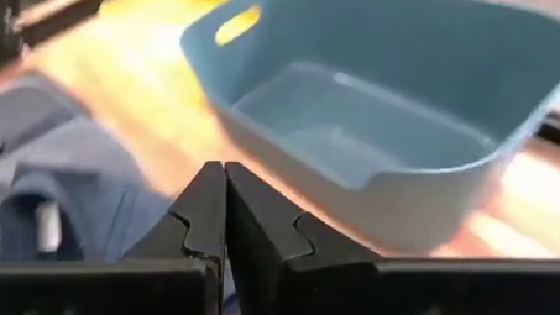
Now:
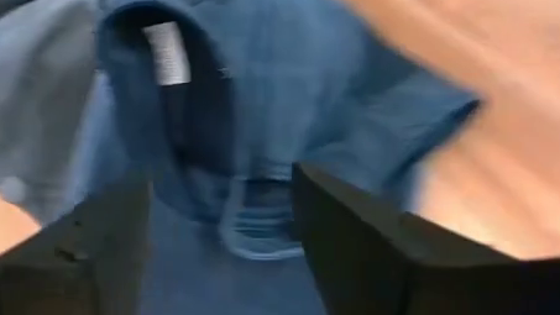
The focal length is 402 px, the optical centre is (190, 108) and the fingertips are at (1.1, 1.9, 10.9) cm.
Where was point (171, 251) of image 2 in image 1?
out of view
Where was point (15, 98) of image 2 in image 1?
out of view
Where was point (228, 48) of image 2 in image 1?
[90, 229]
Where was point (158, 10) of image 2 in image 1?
[47, 198]
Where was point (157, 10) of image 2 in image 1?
[46, 198]
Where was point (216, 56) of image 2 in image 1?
[79, 233]
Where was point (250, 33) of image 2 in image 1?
[108, 221]
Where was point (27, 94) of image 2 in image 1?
out of view
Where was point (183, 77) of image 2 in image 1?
[55, 244]
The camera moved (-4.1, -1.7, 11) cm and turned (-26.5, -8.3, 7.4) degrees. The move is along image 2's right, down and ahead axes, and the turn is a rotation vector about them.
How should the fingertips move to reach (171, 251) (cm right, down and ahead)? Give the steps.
In image 1: out of view, so can't triangulate
Depth by eye ≈ 20.3 cm
Right of the camera = (x - centre x) × depth / focal length = (171 - 190) × 20.3 / 402 = -1.0 cm
Down from the camera = (y - centre y) × depth / focal length = (251 - 108) × 20.3 / 402 = 7.2 cm
Offset = (right, down, depth) - fingertips = (-1.0, 7.2, 20.3) - (1.1, 1.9, 10.9) = (-2.1, 5.3, 9.4) cm
Would the fingertips close on that exact spot? no
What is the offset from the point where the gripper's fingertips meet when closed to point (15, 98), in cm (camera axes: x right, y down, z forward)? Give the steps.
In image 1: out of view, so can't triangulate
Depth by eye ≈ 23.7 cm
Right of the camera = (x - centre x) × depth / focal length = (15 - 190) × 23.7 / 402 = -10.3 cm
Down from the camera = (y - centre y) × depth / focal length = (98 - 108) × 23.7 / 402 = -0.6 cm
Offset = (right, down, depth) - fingertips = (-10.3, -0.6, 23.7) - (1.1, 1.9, 10.9) = (-11.4, -2.5, 12.8) cm
Would the fingertips close on that exact spot? no
